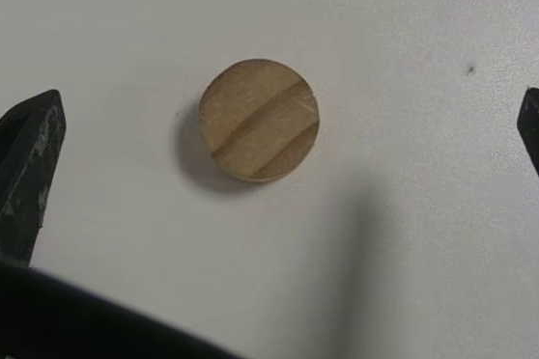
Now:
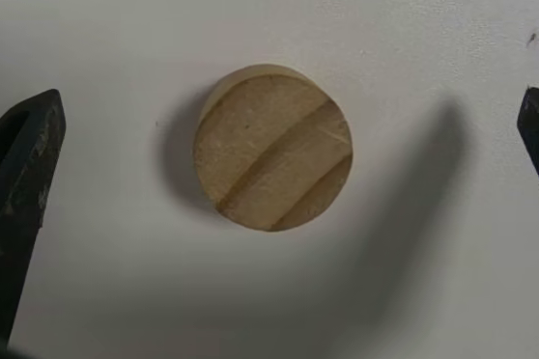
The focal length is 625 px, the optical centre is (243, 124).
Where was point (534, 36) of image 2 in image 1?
[472, 69]
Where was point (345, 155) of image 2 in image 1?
[312, 123]
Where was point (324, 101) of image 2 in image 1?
[299, 80]
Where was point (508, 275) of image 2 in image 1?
[462, 269]
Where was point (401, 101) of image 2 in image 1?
[367, 112]
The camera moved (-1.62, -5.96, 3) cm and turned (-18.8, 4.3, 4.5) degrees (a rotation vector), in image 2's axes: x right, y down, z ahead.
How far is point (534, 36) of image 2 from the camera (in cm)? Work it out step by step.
Same point in image 1: (472, 69)
Lens distortion: small
With the camera's turn undone = (472, 69) rotated by (18.8, -4.3, -4.5) degrees = (424, -166)
Shift in y = -166 - 36 = -202 px
Pixels from centre = -166 - 124 = -290 px
Depth = (focal length * move down - pixels from centre * move ahead) / shift = (625 * (-5.96) - (-290) * 3) / (-202) = (-3725 - (-870)) / (-202) = -2855 / (-202) = 14.1 cm
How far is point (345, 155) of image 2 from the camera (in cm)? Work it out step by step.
Same point in image 1: (312, 123)
Lens distortion: small
With the camera's turn undone = (312, 123) rotated by (18.8, -4.3, -4.5) degrees = (258, -93)
Shift in y = -93 - 155 = -248 px
Pixels from centre = -93 - 124 = -217 px
Depth = (focal length * move down - pixels from centre * move ahead) / shift = (625 * (-5.96) - (-217) * 3) / (-248) = (-3725 - (-651)) / (-248) = -3074 / (-248) = 12.4 cm
